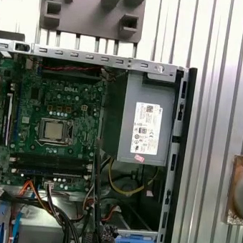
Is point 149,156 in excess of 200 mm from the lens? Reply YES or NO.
YES.
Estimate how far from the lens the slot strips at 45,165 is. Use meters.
Around 0.538 m.
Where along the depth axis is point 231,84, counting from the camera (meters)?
Around 0.660 m.
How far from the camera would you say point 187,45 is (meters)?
Around 0.627 m.
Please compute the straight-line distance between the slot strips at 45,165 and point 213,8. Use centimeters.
Around 48.1 cm.
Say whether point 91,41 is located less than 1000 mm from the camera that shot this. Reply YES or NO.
YES.
